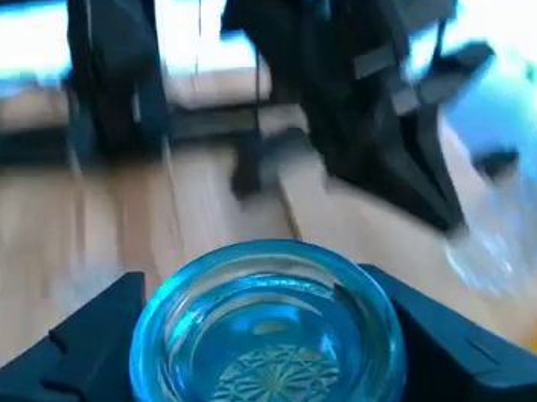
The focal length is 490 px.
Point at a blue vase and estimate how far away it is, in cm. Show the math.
Position in the image: (270, 361)
Endpoints: (131, 360), (403, 360)
Size in pixels = 403 − 131 = 272 px
Real size ≈ 4.1 cm
Depth = focal length × real size / size in pixels = 490 × 4.1 / 272 = 7.4 cm
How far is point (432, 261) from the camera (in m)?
0.424
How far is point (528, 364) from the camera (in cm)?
6.3
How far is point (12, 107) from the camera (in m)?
0.669
